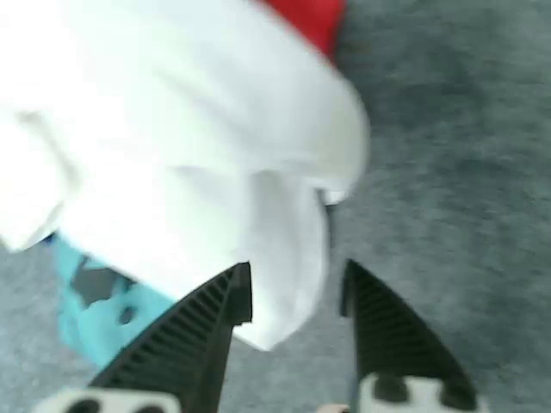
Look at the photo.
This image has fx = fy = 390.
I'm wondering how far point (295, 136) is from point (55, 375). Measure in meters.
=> Approximately 0.250 meters.
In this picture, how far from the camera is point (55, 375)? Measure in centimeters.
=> Approximately 27.6 centimeters.
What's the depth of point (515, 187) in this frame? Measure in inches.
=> Approximately 9.0 inches.
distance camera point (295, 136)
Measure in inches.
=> Approximately 6.4 inches.
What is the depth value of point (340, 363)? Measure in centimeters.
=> Approximately 25.2 centimeters.
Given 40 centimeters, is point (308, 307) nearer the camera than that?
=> Yes.
